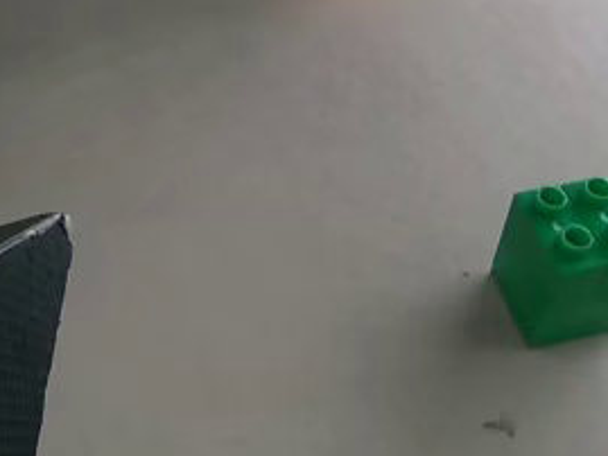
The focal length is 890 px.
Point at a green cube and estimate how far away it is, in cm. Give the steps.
Pixel: (572, 258)
Edges: (559, 186), (587, 334)
Span in pixels = √((587 − 559)² + (334 − 186)²) = 151 px
Physical span ≈ 4.6 cm
Distance from the camera = focal length × physical span / span in pixels = 890 × 4.6 / 151 = 27.1 cm
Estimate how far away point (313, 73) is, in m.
0.358
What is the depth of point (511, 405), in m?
0.253
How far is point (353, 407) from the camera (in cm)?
25.0
